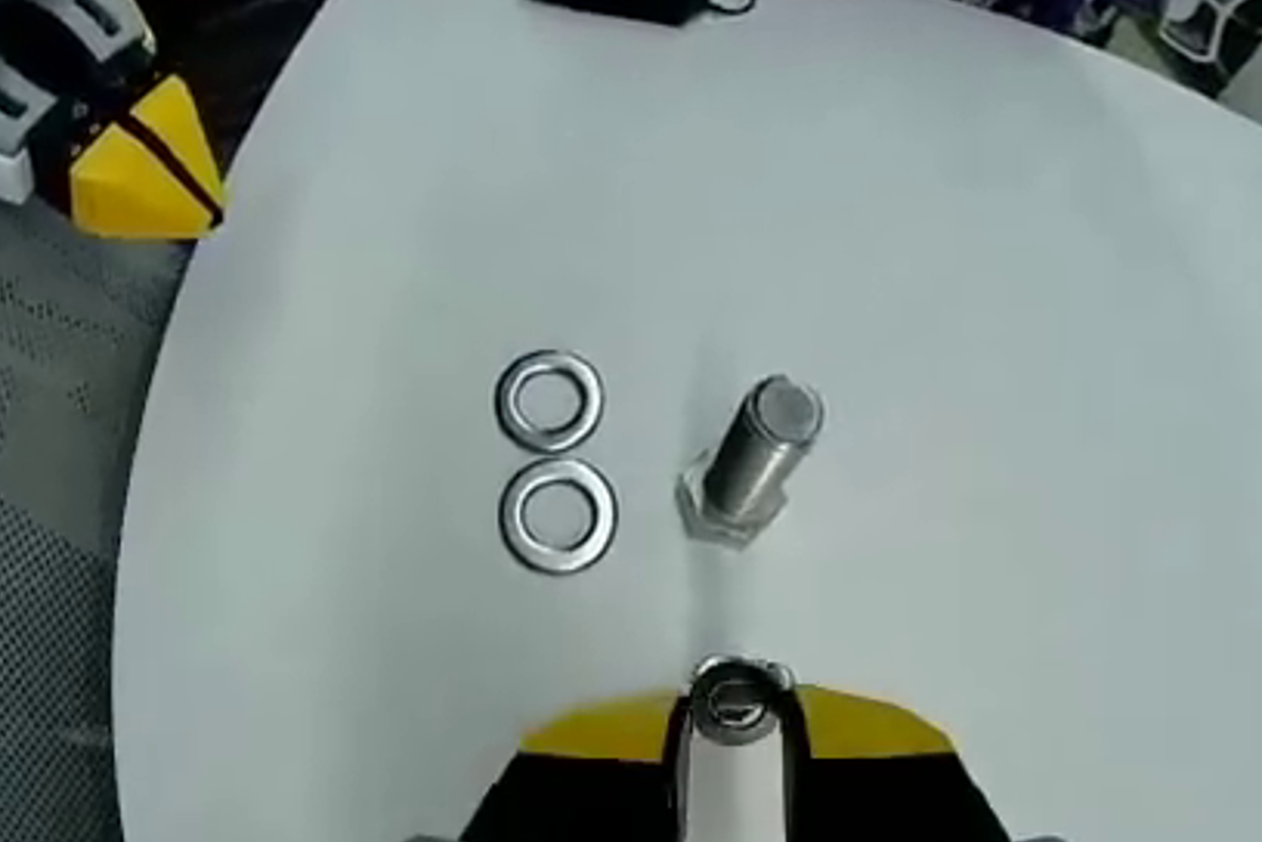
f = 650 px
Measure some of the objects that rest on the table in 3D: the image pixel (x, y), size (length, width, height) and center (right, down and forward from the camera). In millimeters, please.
- silver metal bolt: [731, 493]; [25, 24, 68]; [29, 15, 171] mm

